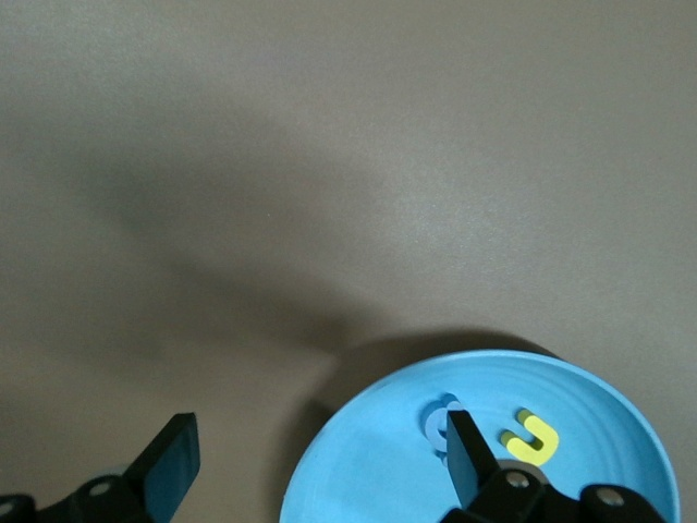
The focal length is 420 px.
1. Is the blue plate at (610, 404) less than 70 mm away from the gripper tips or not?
no
